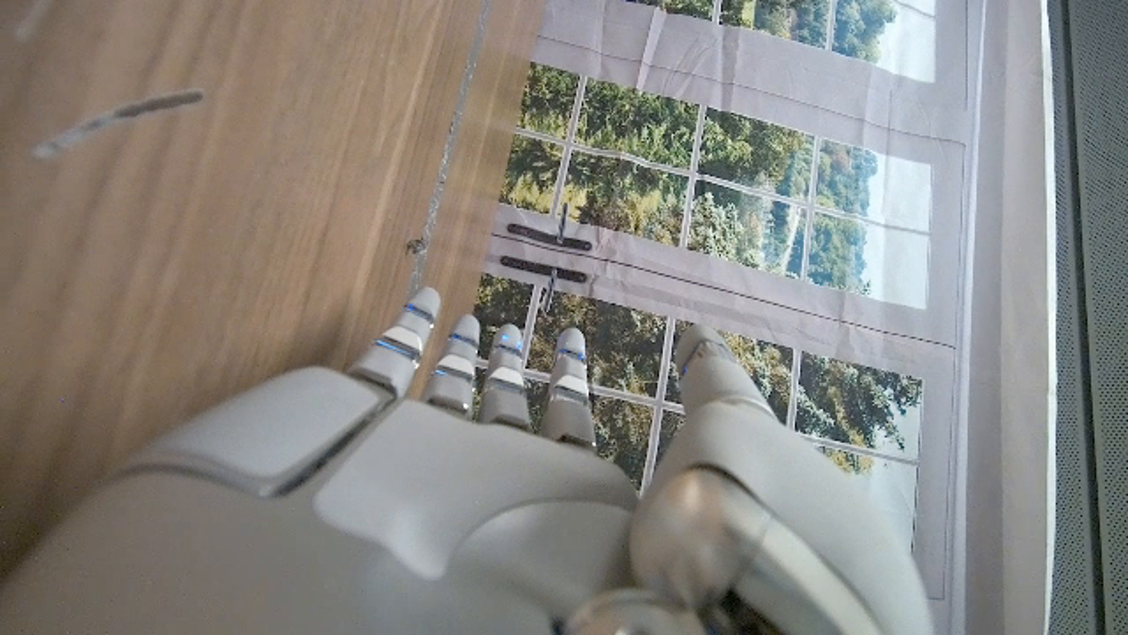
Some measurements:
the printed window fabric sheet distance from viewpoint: 63.1 cm
